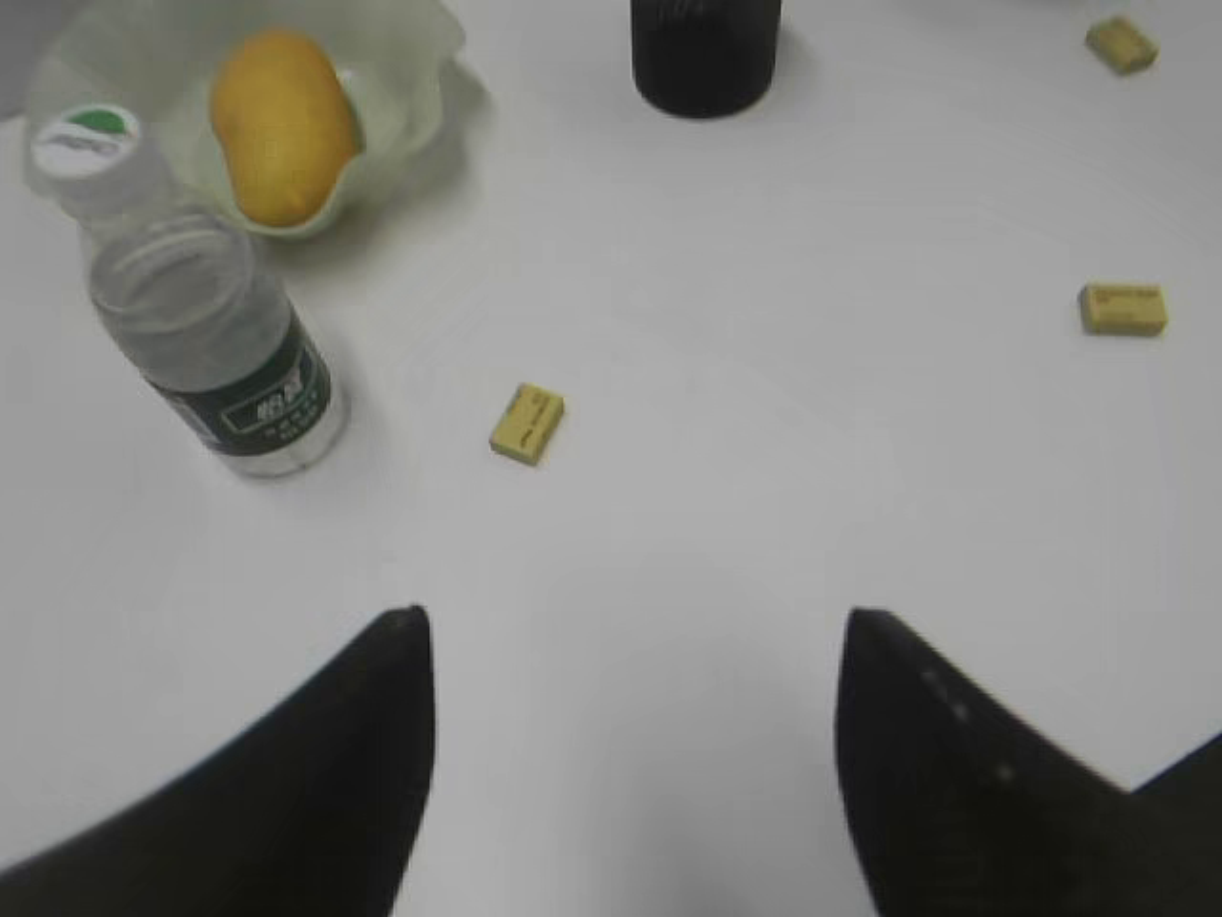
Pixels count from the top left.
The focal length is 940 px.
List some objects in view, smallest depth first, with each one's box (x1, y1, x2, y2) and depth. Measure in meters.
clear plastic bottle: [32, 105, 346, 476]; 0.315 m
small yellow block: [491, 384, 563, 466]; 0.404 m
small yellow block: [1081, 283, 1169, 336]; 0.414 m
black cup: [632, 0, 781, 118]; 0.474 m
small yellow block: [1086, 15, 1159, 75]; 0.500 m
white bowl: [25, 0, 464, 237]; 0.502 m

